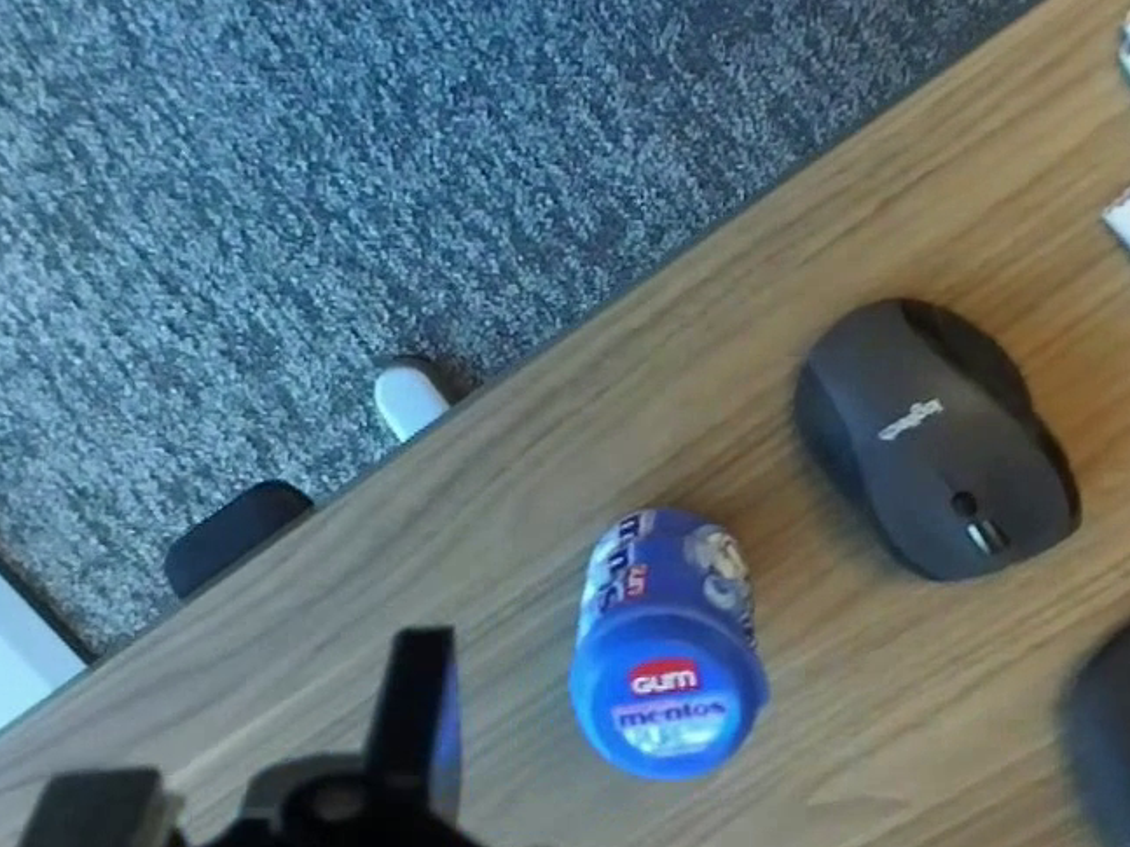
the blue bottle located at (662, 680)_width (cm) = 5.3
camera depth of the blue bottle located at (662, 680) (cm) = 36.6
